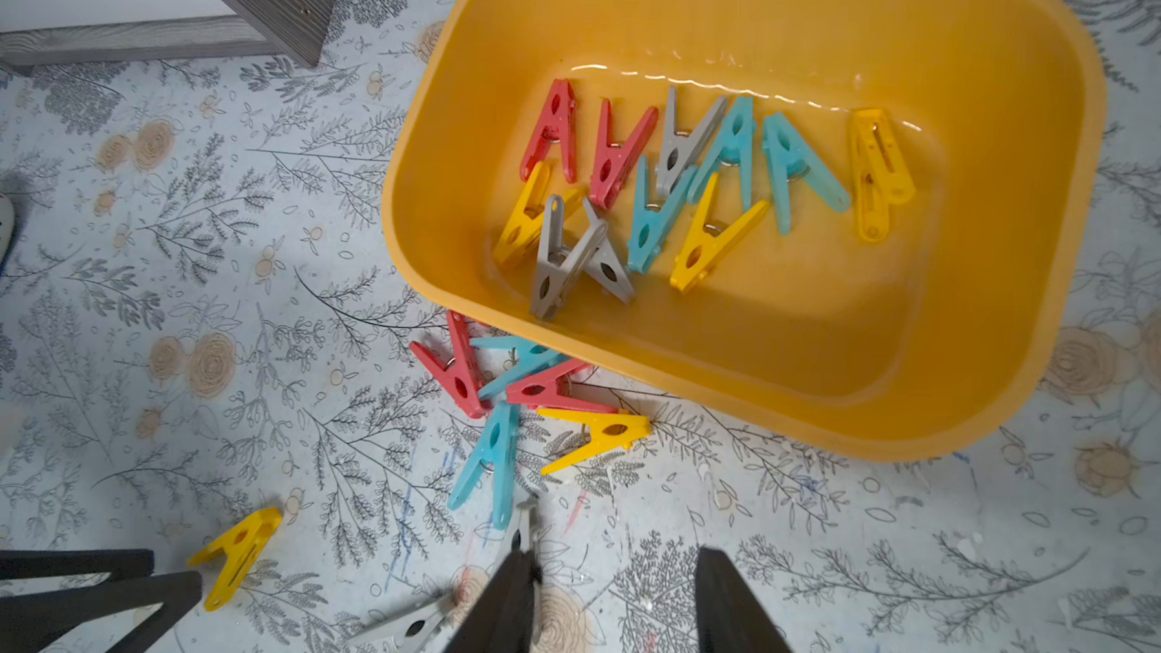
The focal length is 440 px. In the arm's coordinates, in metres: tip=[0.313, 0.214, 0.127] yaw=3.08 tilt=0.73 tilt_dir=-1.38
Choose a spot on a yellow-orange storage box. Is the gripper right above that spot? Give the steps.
Yellow-orange storage box: at (1006, 25)
Where the gripper would land: (669, 505)
Gap right in the picture ≈ 0.129 m
Gap up in the picture ≈ 0.158 m
Picture right, in the arm's axes = (cos(yaw), sin(yaw)) = (cos(3.08), sin(3.08)) = (-0.998, 0.062)
Picture up, in the arm's axes = (-sin(yaw), cos(yaw)) = (-0.062, -0.998)
Move = gap right × picture right + gap up × picture up = 0.129 × (-0.998, 0.062) + 0.158 × (-0.062, -0.998) = (-0.139, -0.150) m
New position = tip + move = (0.313, 0.214) + (-0.139, -0.150) = (0.174, 0.064) m
Distance to move = √((-0.139)² + (-0.150)²) = 0.205 m
Lined up (within 0.02 m)? 0.205 ≥ 0.02, so no
